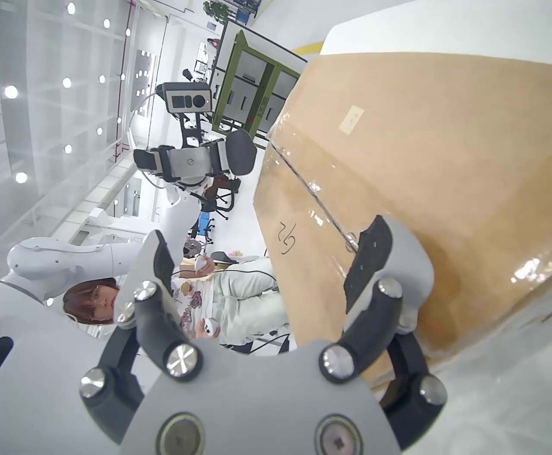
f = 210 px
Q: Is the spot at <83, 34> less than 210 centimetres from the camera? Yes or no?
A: No.
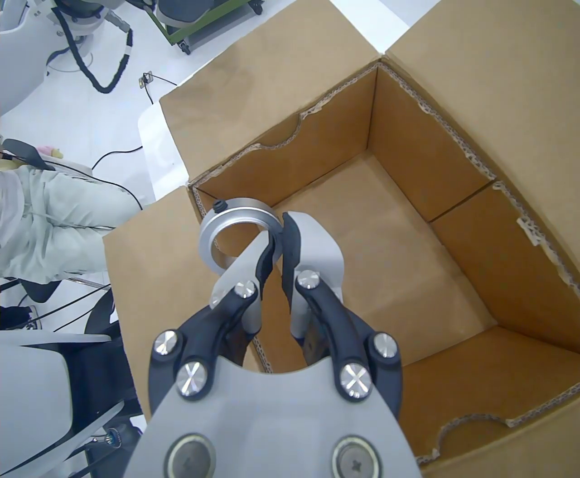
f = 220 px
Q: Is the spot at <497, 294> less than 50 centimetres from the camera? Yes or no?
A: Yes.
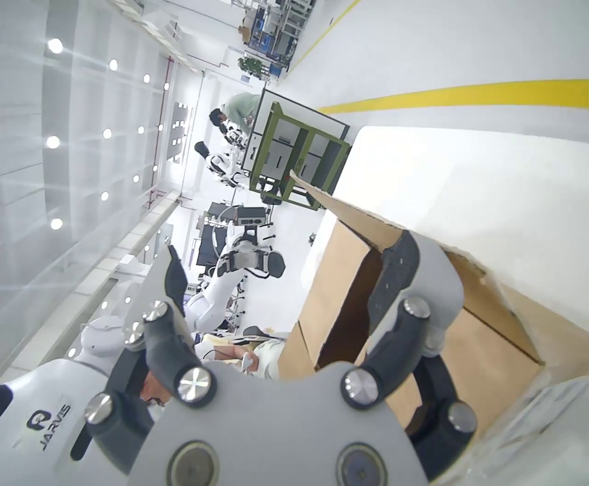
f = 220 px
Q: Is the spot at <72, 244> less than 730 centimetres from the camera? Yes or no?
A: Yes.
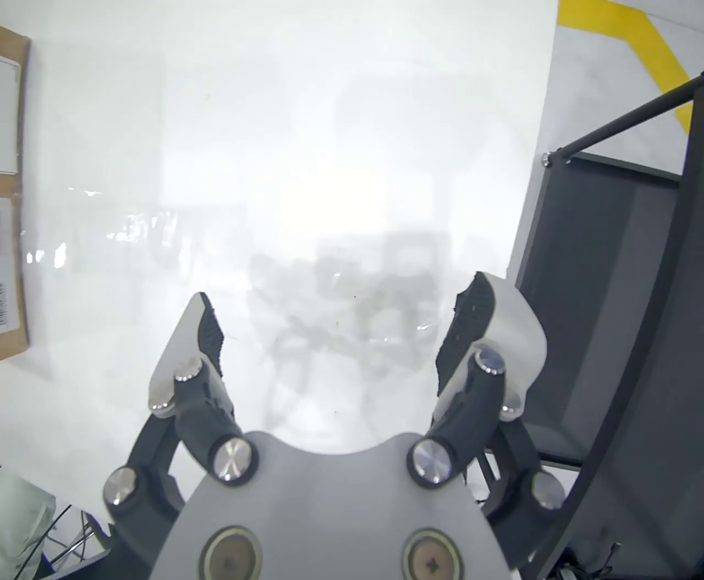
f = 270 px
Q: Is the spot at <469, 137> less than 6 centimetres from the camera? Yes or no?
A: No.
